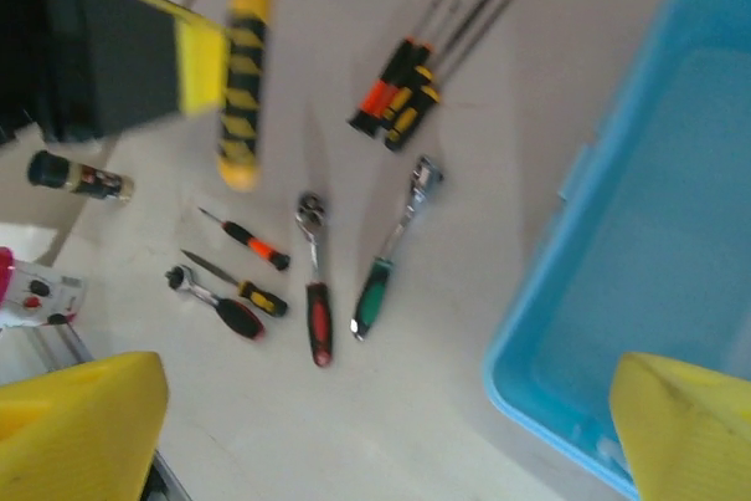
Would moving the gripper ahead by 3 in carry its fingertips past the blue case at (659, 261)?
a. Yes b. No
b.
Is the handle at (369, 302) more than 5 in distant from the gripper fingertips along a straight line?
a. Yes b. No
a.
Which way along the image's horizontal axis does the handle need to go to meet the blue case at (659, 261)? Choose left or right.
a. left b. right
b.
